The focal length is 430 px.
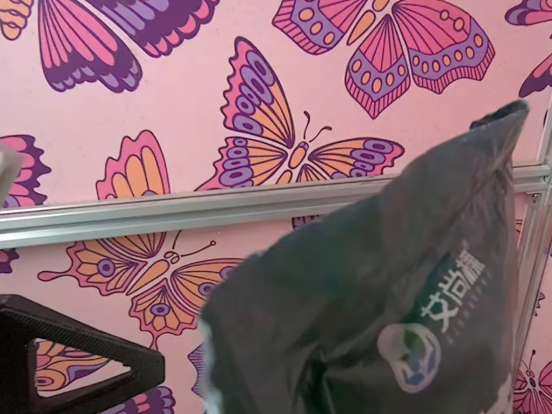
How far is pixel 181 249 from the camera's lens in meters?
0.53

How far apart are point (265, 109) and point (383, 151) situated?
150 mm

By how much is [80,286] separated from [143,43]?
25.9cm

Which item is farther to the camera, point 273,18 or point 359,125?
point 359,125

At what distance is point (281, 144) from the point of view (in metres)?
0.50

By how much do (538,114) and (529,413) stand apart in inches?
17.21

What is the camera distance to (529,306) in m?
0.61

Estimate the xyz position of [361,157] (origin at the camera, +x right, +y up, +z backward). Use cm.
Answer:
(10.6, 5.4, -52.0)

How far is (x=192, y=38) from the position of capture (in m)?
0.46

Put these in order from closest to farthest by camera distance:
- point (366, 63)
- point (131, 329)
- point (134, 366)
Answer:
point (134, 366) → point (366, 63) → point (131, 329)

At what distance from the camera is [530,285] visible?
1.971 ft

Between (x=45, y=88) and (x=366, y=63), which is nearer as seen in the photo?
(x=45, y=88)

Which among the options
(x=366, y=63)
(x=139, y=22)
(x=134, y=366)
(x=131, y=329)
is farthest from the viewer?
(x=131, y=329)

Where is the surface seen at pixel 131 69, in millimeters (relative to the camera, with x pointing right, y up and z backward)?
(-135, 120, -455)

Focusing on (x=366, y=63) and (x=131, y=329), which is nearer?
(x=366, y=63)

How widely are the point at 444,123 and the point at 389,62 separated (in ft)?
0.34

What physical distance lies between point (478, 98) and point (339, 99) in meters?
0.18

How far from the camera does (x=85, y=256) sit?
1.667ft

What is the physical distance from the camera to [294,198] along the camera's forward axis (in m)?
0.49

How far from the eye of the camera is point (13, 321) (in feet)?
0.66

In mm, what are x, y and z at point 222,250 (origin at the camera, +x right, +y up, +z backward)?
(-61, -51, -534)

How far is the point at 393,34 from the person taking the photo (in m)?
0.48

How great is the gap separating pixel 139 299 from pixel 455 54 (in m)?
0.46
